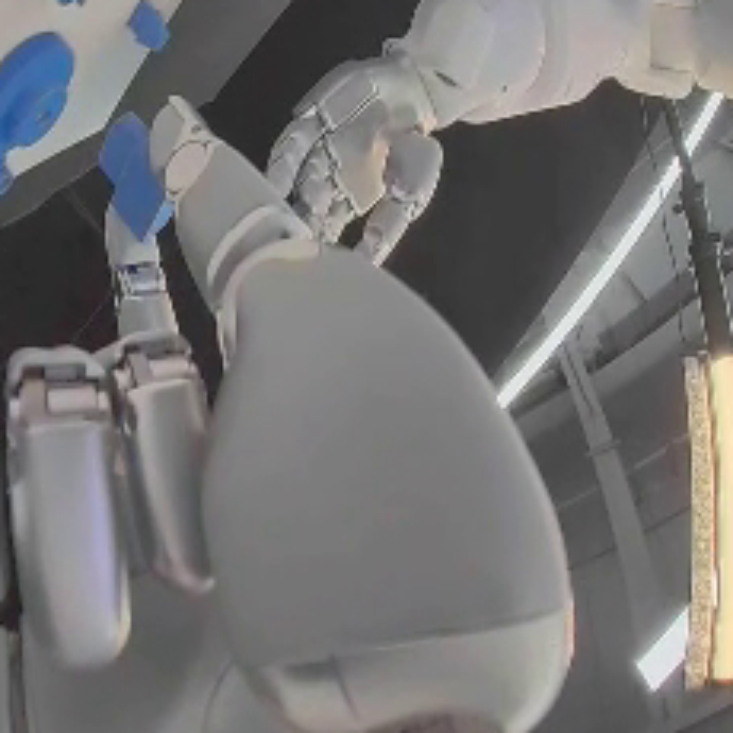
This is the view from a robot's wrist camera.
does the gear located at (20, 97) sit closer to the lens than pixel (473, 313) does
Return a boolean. true
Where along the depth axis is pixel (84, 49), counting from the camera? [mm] 182mm
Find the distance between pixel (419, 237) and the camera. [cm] 114.4cm
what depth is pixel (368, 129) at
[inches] 9.9in
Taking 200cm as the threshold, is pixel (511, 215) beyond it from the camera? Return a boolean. false
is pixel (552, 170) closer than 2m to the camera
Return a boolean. true
